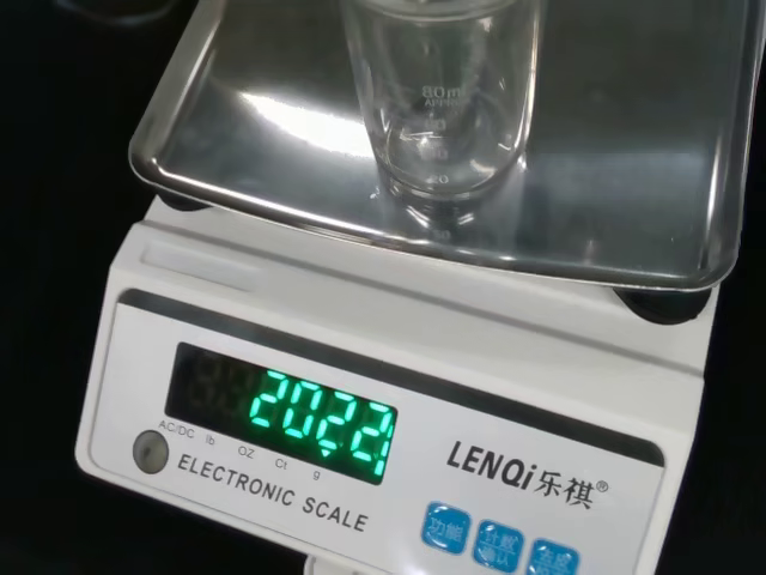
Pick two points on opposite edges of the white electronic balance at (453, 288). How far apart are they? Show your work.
Physical size ≈ 19.2 cm
Endpoints: (123, 247), (712, 321)
Apparent size = √((712 - 123)² + (321 - 247)²) = 594 px
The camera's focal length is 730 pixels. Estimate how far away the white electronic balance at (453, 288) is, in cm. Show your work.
Depth = focal length · physical size / apparent size = 730 · 19.2 / 594 = 23.6 cm
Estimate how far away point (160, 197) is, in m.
0.249
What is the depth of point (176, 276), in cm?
24.6
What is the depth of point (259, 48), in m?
0.256
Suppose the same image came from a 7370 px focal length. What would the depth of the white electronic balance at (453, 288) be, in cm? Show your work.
Depth = focal length · physical size / apparent size = 7370 · 19.2 / 594 = 238.2 cm
